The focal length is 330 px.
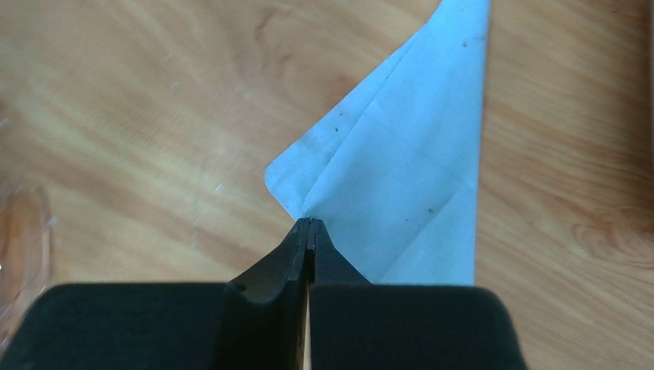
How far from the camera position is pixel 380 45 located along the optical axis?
0.454 feet

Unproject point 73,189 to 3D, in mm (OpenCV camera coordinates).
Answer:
(-123, 3, 161)

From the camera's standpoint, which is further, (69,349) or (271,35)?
(271,35)

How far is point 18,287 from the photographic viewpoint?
0.175 m

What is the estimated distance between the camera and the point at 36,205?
6.45 inches

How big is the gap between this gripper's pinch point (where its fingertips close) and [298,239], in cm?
3.6

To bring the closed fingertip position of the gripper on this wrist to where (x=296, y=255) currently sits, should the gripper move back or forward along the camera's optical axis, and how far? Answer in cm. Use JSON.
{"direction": "back", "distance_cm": 5.1}

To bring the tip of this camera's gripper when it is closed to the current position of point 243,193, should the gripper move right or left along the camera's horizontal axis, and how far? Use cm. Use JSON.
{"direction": "left", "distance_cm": 3.2}

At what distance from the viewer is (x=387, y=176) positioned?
151 millimetres

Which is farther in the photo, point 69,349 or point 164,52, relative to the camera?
point 164,52

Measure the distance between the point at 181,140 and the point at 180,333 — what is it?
0.450ft

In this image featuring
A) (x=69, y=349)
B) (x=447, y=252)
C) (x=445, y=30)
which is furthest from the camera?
(x=447, y=252)

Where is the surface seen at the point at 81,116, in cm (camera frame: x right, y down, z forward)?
(-11.2, -3.1, 15.2)

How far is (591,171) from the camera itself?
147 mm

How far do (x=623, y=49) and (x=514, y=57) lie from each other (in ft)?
0.141

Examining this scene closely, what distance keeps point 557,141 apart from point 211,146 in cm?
15.4

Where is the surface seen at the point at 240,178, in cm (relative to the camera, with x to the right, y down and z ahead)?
(-3.9, -0.2, 15.6)

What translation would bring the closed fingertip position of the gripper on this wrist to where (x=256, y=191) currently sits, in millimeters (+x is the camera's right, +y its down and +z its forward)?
(-26, -15, 8)

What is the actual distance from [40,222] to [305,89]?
15.0 cm

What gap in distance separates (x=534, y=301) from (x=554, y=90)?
10.1cm

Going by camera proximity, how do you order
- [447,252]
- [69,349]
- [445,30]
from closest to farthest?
[69,349]
[445,30]
[447,252]

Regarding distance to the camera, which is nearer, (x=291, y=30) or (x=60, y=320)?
(x=60, y=320)

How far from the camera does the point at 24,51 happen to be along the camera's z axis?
14.6 cm

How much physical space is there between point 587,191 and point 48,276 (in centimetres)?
27.0

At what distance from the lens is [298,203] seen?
15.7 centimetres

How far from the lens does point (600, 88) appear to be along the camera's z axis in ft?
0.453

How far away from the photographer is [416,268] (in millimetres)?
161
